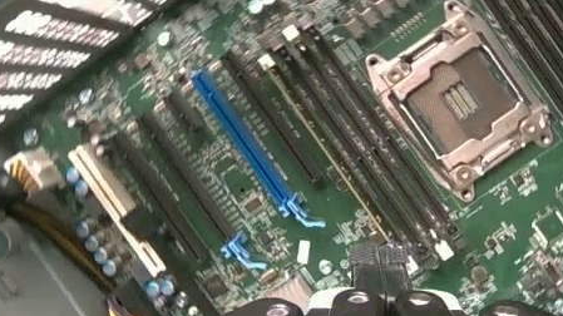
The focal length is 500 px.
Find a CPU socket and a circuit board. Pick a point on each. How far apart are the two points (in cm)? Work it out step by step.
CPU socket: pixel (454, 90), depth ≈ 28.8 cm
Circuit board: pixel (304, 84), depth ≈ 28.8 cm
Difference in the image plane ≈ 8.8 cm
Depth difference = 28.8 − 28.8 = 0.0 cm
Total distance = √(difference in the image plane² + depth difference²) = √(8.8² + 0.0²) = 8.8 cm
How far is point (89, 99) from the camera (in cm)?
29.4
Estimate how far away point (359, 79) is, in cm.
29.2
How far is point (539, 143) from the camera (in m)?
0.29
